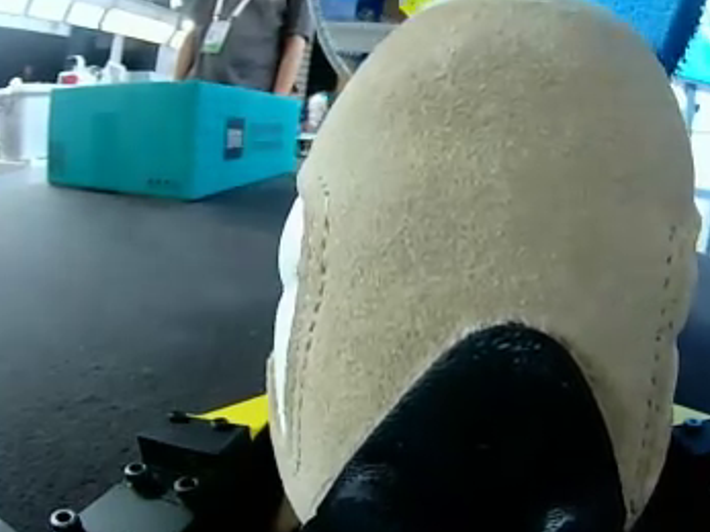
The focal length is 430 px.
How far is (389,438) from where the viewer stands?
56mm

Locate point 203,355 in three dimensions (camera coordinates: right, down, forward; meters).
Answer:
(-0.071, 0.041, 0.188)

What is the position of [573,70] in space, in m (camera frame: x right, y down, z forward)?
(0.031, -0.029, 0.053)

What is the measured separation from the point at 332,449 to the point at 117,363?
0.152 metres

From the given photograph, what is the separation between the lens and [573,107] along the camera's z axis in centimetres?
5.4

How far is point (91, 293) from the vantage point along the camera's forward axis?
0.232 metres

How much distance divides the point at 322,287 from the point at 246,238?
0.321m

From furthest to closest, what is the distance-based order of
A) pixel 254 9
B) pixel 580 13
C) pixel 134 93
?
pixel 254 9
pixel 134 93
pixel 580 13

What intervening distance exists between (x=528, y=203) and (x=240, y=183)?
0.590m

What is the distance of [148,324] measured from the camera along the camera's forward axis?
20.8 cm

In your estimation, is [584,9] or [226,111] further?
[226,111]

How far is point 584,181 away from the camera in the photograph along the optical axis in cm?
5.4

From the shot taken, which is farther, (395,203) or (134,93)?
(134,93)

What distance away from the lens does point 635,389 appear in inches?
2.11

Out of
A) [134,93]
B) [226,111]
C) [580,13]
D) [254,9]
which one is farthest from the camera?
[254,9]

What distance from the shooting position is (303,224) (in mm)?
68

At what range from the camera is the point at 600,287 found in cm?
5.4

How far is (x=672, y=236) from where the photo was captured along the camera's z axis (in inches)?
2.12

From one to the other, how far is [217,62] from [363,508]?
5.030ft

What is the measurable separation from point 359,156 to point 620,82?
0.139 ft

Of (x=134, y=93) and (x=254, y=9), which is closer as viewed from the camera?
(x=134, y=93)

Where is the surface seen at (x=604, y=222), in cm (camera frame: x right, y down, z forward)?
(3.5, -0.6, 5.4)
